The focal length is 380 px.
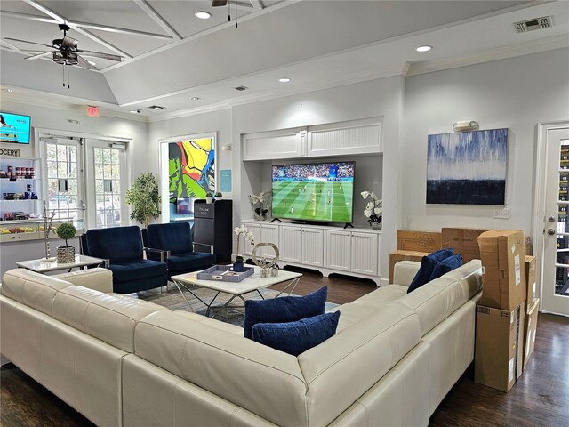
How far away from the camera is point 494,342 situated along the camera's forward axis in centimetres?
266

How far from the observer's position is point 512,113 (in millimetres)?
4512

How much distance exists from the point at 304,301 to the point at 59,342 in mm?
1429

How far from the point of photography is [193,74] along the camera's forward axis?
595 centimetres

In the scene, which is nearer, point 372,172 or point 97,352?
point 97,352

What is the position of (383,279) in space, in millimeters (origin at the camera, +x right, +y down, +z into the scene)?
(1398, 934, 5391)

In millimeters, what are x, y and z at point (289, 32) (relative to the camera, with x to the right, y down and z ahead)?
(58, -2128, 4496)

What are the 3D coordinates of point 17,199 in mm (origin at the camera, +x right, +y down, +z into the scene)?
(-4542, -234, 6500)

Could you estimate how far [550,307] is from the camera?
4.38 meters

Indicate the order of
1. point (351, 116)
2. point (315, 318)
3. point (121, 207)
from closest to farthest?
point (315, 318) → point (351, 116) → point (121, 207)

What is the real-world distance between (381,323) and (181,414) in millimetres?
932

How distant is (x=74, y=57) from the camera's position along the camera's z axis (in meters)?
4.52

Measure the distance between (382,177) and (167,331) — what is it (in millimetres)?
4479

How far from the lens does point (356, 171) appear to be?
6.18 m

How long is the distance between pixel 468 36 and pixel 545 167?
172 centimetres

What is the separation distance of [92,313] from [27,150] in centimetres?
626

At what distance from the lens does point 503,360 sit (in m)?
2.65

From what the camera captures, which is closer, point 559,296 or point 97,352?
point 97,352

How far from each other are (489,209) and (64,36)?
222 inches

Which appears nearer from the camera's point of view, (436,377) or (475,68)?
(436,377)

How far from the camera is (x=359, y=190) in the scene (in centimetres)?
614

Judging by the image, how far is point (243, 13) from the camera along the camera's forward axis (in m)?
4.30

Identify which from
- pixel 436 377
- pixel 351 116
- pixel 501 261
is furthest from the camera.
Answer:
pixel 351 116
